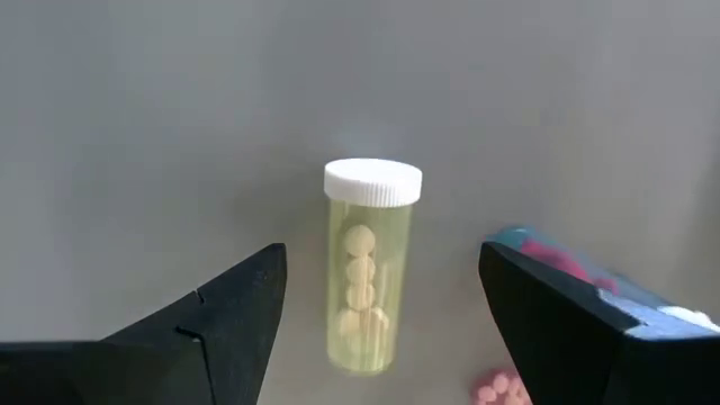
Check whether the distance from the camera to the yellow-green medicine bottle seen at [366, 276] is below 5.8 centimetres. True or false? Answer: False
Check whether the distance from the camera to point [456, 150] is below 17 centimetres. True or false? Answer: True
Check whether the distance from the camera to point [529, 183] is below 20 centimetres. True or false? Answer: True
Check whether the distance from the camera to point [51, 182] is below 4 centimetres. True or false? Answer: False
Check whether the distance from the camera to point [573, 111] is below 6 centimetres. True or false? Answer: False
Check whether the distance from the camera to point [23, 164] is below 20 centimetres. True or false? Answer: True
